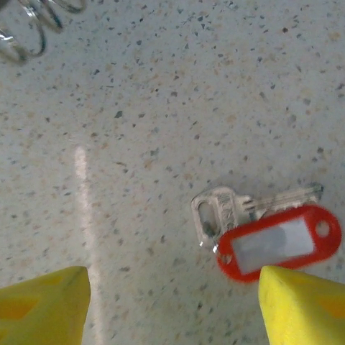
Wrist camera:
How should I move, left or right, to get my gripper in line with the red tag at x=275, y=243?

right

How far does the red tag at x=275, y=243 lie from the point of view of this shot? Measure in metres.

0.111 m

